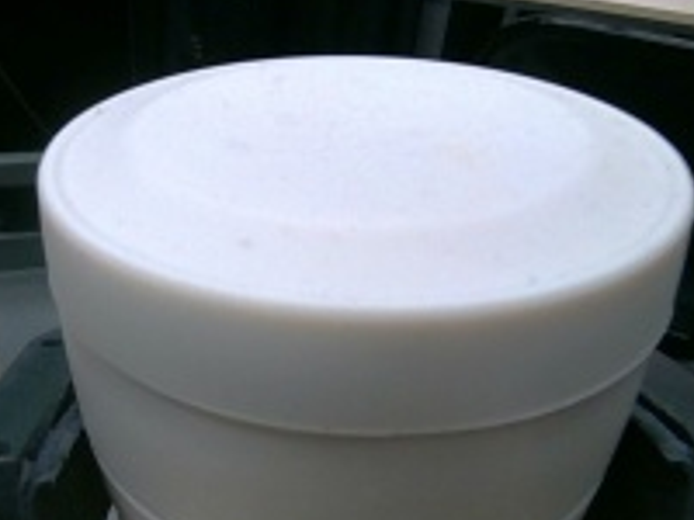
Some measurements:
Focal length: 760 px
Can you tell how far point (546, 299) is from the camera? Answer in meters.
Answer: 0.055 m
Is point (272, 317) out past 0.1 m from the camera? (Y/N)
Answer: N
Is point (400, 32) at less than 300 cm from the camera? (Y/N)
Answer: Y
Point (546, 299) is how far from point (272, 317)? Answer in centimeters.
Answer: 2.0 cm
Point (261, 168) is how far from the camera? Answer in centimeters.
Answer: 6.7 cm
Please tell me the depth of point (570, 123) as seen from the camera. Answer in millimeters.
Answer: 77 mm
